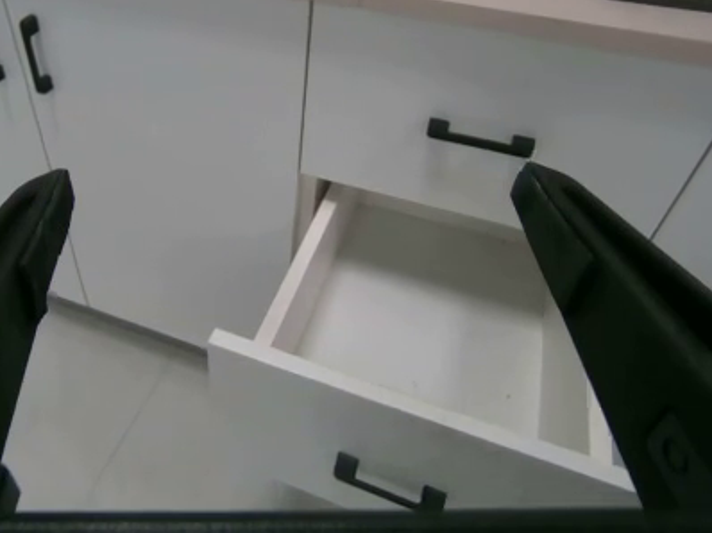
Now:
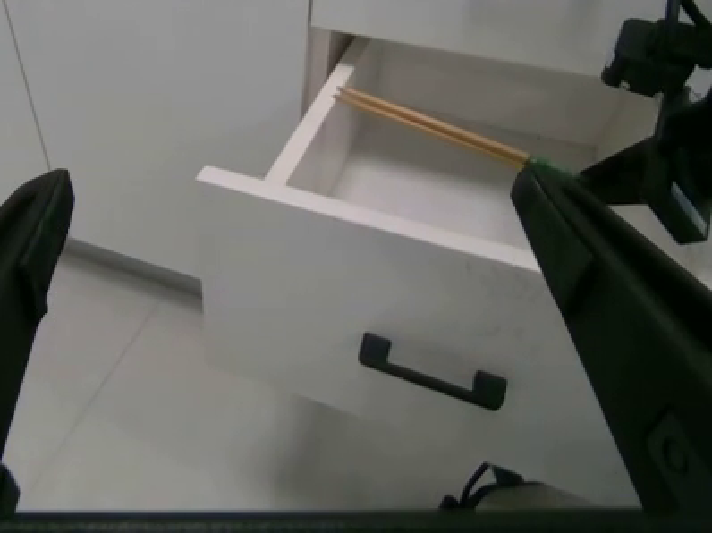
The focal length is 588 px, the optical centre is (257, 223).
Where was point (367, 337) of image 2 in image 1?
[340, 455]
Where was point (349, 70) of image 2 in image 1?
[333, 205]
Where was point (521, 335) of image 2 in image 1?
[452, 471]
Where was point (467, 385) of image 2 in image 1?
[416, 498]
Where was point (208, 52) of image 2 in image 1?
[214, 182]
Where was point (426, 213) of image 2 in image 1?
[397, 318]
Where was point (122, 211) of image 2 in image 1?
[137, 291]
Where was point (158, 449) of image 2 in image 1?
[170, 500]
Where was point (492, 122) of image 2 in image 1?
[457, 225]
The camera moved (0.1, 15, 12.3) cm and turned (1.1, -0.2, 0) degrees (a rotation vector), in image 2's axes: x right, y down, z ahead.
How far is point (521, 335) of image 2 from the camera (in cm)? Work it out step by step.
Match in image 1: (452, 471)
Lens distortion: small
Without the rotation = (452, 471) rotated by (-1.1, 0.2, 0) degrees = (456, 485)
Disparity in y = 485 − 335 = 150 px
Pixels from centre = 485 − 223 = 262 px
Depth = (focal length × move down − pixels from centre × move ahead) / disparity = (588 × 15 − 262 × 12.3) / 150 = (8820 − 3222.6) / 150 = 5597.4 / 150 = 37.3 cm
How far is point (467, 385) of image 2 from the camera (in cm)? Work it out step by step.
Match in image 1: (416, 498)
Lens distortion: small
Without the rotation = (416, 498) rotated by (-1.1, 0.2, 0) degrees = (420, 512)
Disparity in y = 512 − 385 = 127 px
Pixels from centre = 512 − 223 = 289 px
Depth = (focal length × move down − pixels from centre × move ahead) / disparity = (588 × 15 − 289 × 12.3) / 127 = (8820 − 3554.7) / 127 = 5265.3 / 127 = 41.5 cm
